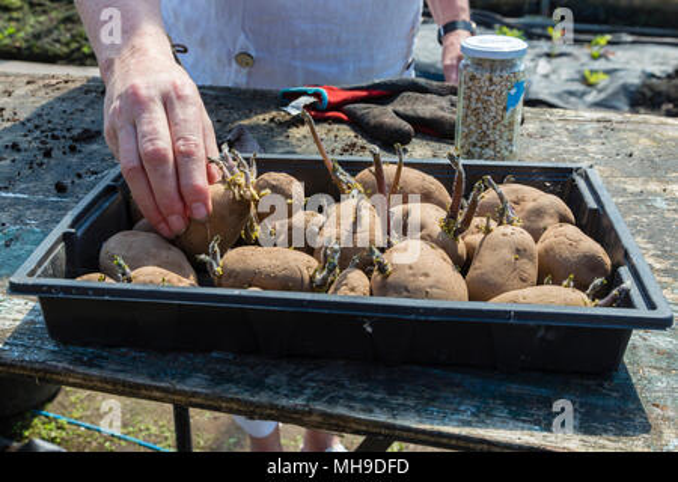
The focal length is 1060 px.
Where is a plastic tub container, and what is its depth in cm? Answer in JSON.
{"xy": [490, 97], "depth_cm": 102.2}
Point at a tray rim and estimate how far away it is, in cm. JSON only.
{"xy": [360, 303], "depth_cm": 74.1}
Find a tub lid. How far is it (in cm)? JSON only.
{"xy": [493, 47], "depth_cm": 100.0}
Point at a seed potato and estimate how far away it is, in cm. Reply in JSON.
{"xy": [528, 208], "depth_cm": 87.8}
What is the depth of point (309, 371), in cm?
77.5
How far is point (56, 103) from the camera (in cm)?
128.0
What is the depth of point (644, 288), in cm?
76.5
